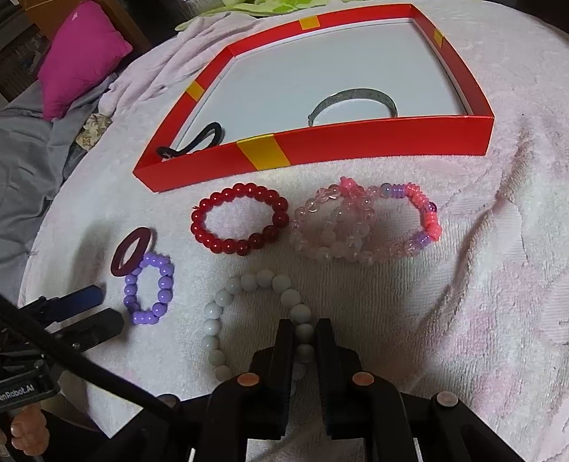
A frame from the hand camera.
Distance of the point at (496, 321) from camera < 1 inch? Write 1 for yes and 0 for no.
=> 0
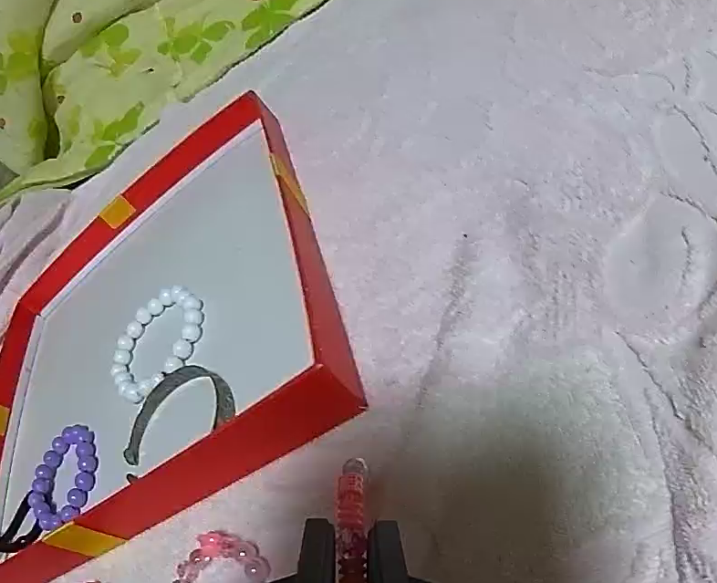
Distance of the point at (189, 474) from camera < 13 inches? Write 1 for yes and 0 for no.
=> 1
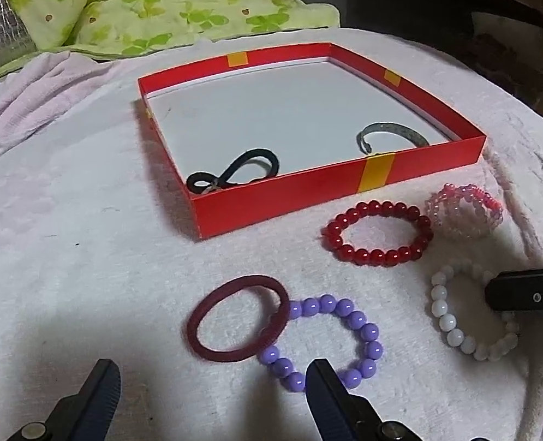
Distance of the point at (194, 142) from camera < 6 inches? Write 1 for yes and 0 for no.
=> 0
